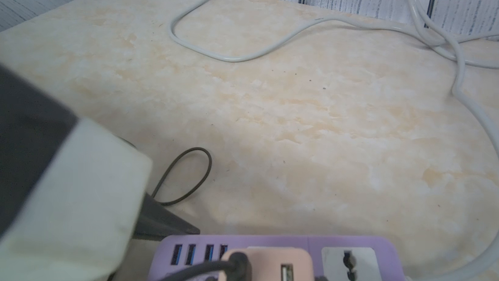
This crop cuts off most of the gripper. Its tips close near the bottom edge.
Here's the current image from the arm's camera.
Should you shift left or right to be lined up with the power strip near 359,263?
right

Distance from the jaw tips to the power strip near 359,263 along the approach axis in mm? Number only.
16

